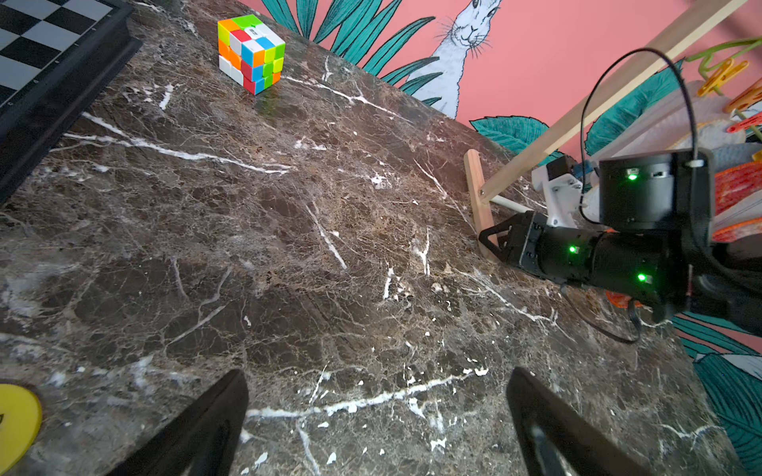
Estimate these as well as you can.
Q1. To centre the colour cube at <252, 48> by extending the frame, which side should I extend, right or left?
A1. left

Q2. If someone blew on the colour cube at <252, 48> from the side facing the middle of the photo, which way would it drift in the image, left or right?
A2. left

